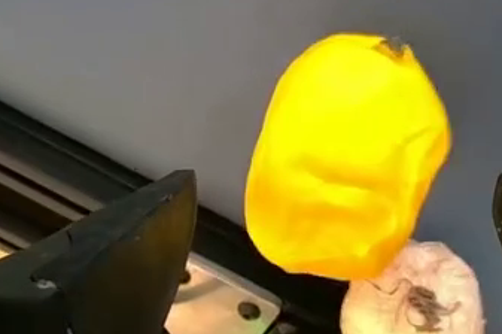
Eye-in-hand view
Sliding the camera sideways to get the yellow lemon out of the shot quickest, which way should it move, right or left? Left
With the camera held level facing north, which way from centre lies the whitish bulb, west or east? East
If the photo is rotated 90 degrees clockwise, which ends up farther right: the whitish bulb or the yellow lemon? The yellow lemon
